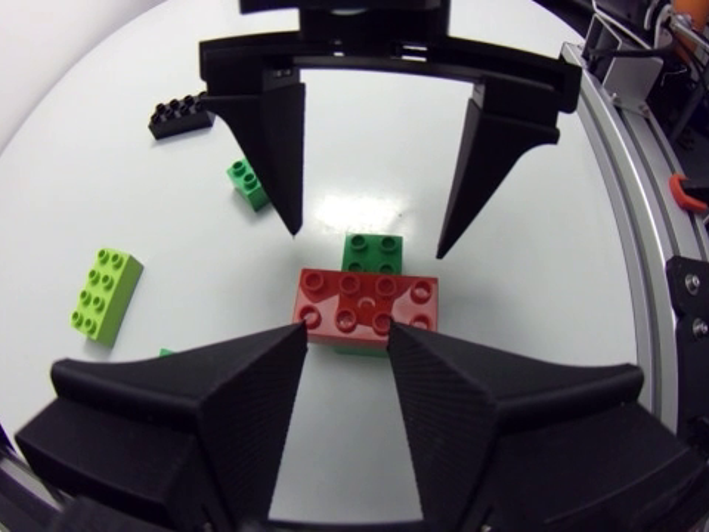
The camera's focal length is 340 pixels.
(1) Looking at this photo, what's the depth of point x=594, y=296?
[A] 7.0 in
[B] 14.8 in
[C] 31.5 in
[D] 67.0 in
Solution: A
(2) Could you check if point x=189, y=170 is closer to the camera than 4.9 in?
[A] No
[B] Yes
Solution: A
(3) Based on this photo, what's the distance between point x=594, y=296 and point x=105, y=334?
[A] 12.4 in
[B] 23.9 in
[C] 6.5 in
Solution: A
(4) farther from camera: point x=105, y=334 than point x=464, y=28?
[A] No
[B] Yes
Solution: A
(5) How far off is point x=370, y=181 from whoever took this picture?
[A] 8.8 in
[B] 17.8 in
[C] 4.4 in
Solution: A
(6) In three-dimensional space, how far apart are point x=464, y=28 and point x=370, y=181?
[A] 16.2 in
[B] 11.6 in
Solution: B
